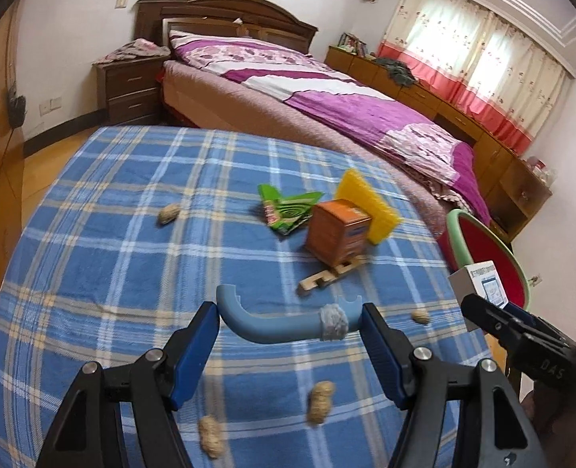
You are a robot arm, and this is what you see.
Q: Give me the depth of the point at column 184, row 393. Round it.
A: 6 cm
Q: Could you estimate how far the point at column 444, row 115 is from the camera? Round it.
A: 223 cm
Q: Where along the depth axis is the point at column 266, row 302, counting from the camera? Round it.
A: 20 cm
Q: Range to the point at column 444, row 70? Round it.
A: 215 cm
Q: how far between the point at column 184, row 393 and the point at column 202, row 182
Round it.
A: 25 cm
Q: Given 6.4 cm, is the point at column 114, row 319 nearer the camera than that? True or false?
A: false
